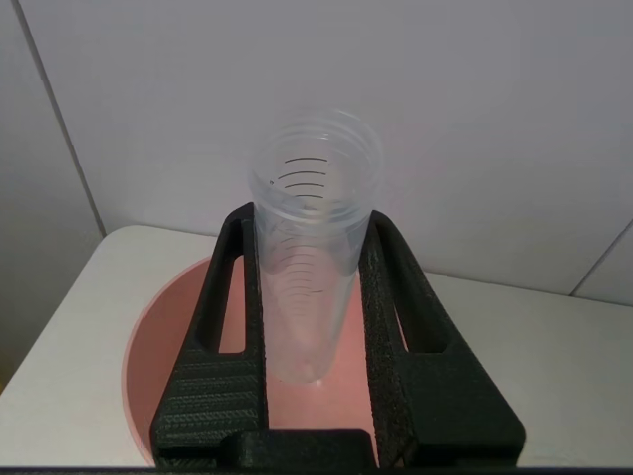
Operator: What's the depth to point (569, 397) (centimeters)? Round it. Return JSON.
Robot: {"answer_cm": 31}
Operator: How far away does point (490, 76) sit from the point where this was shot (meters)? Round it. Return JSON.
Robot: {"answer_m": 0.24}
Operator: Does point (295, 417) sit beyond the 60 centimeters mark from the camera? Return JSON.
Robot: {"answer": false}
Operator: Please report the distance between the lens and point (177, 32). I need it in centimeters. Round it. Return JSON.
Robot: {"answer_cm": 24}
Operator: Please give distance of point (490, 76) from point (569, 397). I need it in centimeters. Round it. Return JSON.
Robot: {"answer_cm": 22}
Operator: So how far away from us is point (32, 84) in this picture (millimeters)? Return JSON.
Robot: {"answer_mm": 280}
